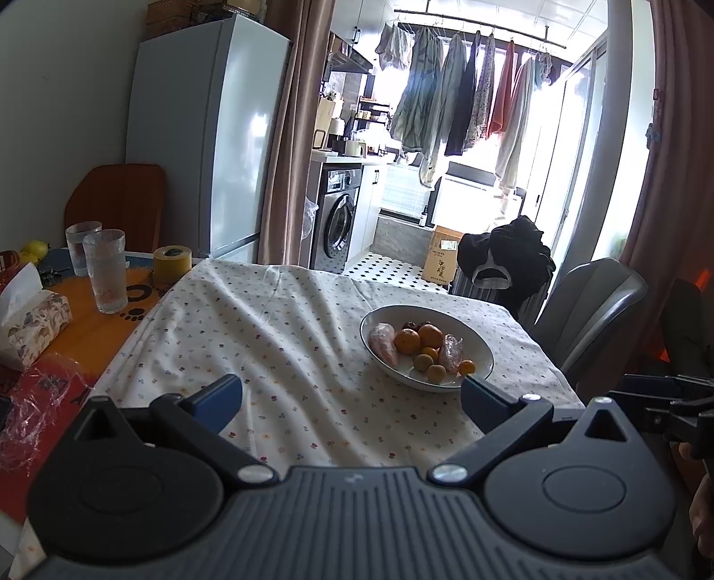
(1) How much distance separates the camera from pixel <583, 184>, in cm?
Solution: About 115.5 cm.
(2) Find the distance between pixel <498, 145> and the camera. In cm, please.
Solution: 191.3 cm or so.
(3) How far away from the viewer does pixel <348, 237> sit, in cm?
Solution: That's 238.1 cm.
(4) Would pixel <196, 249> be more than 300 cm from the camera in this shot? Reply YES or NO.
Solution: NO.
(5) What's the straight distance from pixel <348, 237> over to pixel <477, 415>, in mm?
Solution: That's roughly 2317 mm.
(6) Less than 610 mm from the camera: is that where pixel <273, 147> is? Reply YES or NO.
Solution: NO.
